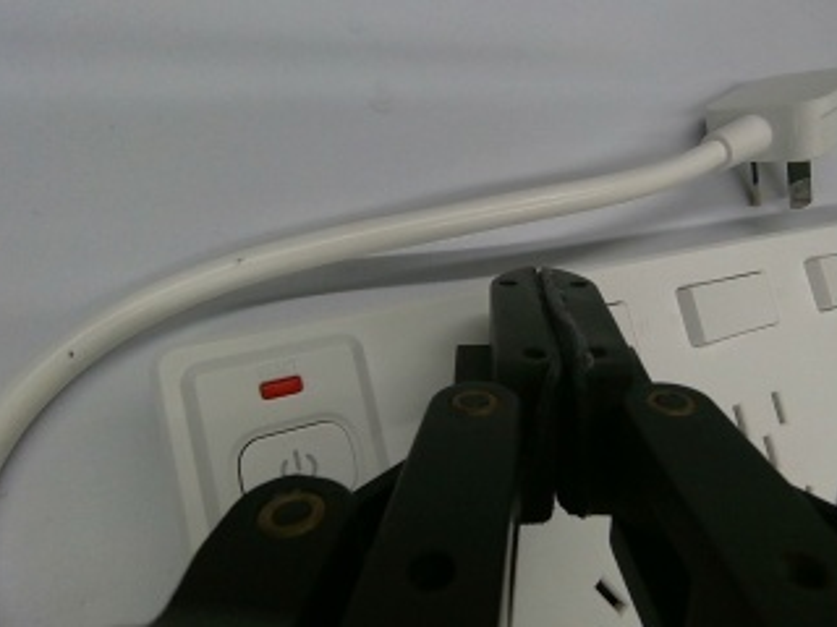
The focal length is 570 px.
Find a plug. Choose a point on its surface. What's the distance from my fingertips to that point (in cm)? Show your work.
Where the fingertips would meet: at (548, 351), depth ≈ 11.4 cm
Plug: at (812, 103), depth ≈ 14.5 cm
Forward = object depth - fingertip depth = 14.5 - 11.4 = 3.1 cm
Right of the fingertips ≈ 7.1 cm
Down from the fingertips ≈ -6.2 cm
Straight-line distance = √(forward² + right² + down²) = √(3.1² + 7.1² + (-6.2)²) = 9.9 cm
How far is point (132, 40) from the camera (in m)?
0.122
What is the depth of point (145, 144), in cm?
11.9
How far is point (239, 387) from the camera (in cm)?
9.3
